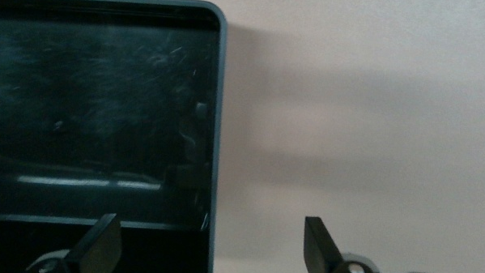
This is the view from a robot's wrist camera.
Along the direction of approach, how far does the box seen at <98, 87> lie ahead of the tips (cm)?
about 14.1cm
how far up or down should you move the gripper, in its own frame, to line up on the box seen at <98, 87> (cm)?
up by 6.5cm
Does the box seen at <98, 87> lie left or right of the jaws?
left
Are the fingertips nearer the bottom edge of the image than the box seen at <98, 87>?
yes
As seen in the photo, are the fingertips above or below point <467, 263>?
above
